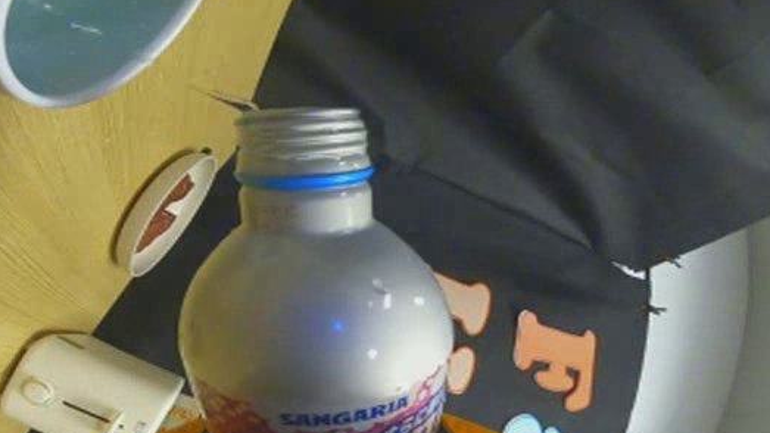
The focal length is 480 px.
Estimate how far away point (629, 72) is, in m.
0.659
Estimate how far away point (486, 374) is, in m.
0.930
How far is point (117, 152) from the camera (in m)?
0.416
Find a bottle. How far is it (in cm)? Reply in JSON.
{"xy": [311, 321], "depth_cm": 9.4}
